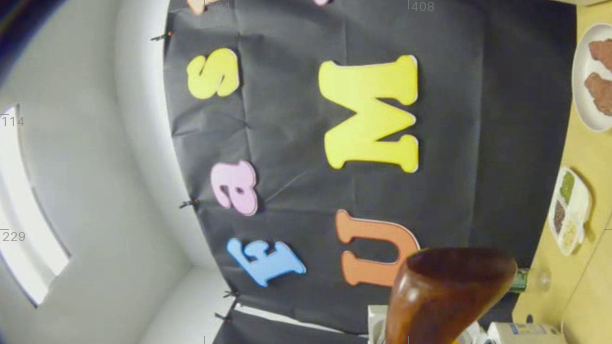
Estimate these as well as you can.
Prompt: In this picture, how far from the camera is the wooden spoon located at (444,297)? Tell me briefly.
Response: It's roughly 6.8 centimetres from the lens.

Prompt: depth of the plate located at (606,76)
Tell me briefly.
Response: 26.8 centimetres, roughly.

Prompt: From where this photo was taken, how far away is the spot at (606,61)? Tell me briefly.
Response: 25.5 centimetres.

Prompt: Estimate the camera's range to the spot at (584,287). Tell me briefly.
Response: Maybe 30.2 centimetres.

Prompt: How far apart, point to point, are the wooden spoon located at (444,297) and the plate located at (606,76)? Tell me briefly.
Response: Looks like 51.5 centimetres.

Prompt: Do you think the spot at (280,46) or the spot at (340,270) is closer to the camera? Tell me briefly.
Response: The spot at (280,46), I think.

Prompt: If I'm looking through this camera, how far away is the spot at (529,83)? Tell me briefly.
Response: Estimated at 52.6 centimetres.

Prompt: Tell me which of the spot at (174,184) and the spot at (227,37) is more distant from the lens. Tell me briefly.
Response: It would be the spot at (174,184).

